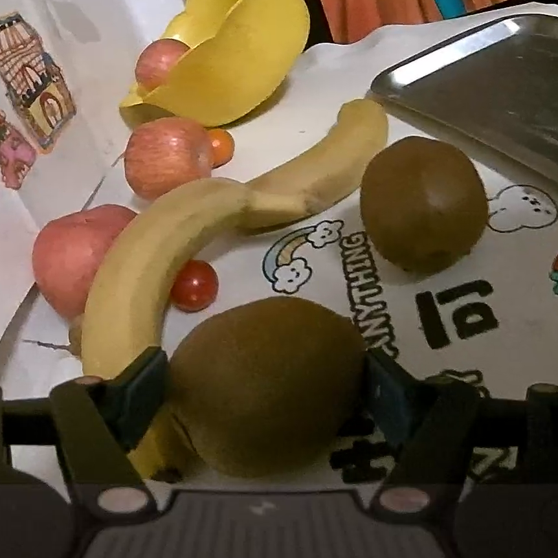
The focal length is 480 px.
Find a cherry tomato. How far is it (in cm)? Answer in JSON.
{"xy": [193, 285], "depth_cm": 23.2}
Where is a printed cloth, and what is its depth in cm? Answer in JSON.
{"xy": [506, 249], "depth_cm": 19.5}
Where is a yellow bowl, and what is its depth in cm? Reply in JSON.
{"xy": [241, 55], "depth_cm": 38.1}
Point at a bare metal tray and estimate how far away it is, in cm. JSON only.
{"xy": [551, 107], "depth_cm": 27.5}
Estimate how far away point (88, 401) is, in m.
0.092
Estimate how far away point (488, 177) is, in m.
0.241
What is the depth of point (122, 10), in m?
0.524
